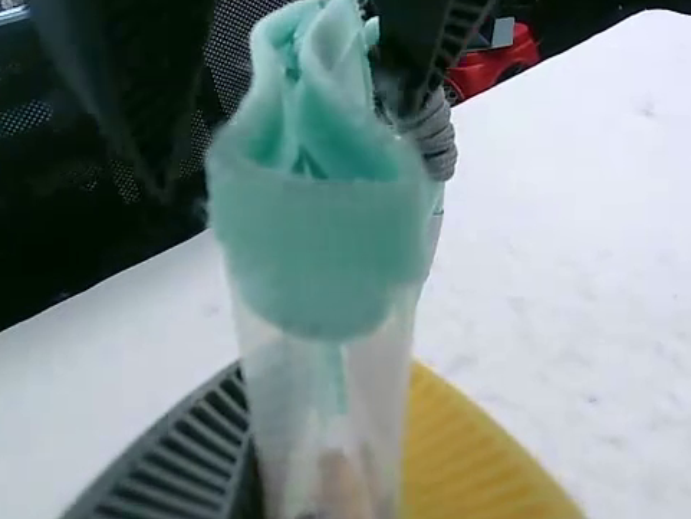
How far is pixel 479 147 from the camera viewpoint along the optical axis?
51.6 cm

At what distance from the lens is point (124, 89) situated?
10.1 cm

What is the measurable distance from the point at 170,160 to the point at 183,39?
0.024 metres

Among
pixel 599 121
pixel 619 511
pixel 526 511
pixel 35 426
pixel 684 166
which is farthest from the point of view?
pixel 599 121

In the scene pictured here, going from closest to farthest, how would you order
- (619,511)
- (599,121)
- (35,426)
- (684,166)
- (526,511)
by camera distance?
(526,511) < (619,511) < (35,426) < (684,166) < (599,121)

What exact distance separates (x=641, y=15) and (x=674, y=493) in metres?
0.580

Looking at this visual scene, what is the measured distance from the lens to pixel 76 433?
0.354m

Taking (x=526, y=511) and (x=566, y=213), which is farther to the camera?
(x=566, y=213)

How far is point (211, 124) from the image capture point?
1.950 feet

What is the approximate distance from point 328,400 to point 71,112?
47.9cm

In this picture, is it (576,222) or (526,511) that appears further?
(576,222)

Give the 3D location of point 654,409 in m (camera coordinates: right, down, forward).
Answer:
(0.134, 0.065, 0.285)

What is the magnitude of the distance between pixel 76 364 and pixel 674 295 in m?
0.345

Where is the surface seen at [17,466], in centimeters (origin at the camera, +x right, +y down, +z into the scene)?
(-17.0, 10.7, 34.5)

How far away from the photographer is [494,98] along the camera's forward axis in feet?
1.927

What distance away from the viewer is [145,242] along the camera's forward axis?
616mm

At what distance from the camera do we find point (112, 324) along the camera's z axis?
43.1 cm

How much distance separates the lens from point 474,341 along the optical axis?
34.2 cm

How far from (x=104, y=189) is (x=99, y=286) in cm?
12.7

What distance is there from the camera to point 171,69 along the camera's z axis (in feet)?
0.342

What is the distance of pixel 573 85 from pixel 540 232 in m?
0.231

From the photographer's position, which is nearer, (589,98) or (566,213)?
(566,213)

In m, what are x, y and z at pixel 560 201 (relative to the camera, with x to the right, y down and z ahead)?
(0.143, -0.038, 0.429)
